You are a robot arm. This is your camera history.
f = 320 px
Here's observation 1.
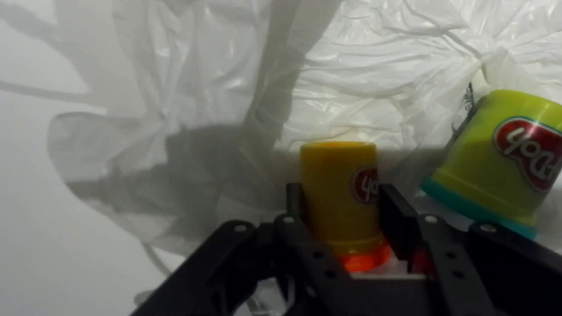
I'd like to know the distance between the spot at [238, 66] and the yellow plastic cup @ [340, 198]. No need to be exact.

9 centimetres

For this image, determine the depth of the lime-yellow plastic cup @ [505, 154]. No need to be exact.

14 centimetres

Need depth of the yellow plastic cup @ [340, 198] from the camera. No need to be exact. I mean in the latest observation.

15 centimetres

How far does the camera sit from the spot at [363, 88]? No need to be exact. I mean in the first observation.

16 centimetres

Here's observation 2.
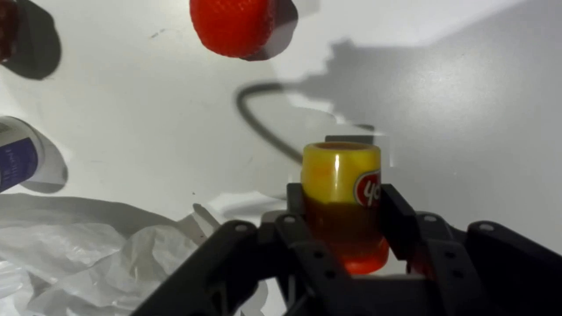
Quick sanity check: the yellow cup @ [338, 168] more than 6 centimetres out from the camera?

yes

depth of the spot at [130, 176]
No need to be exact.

23 centimetres

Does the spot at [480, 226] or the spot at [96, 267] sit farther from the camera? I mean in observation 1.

the spot at [96, 267]

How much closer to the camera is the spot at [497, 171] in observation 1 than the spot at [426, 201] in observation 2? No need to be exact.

8 centimetres

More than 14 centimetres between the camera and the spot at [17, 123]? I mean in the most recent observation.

yes

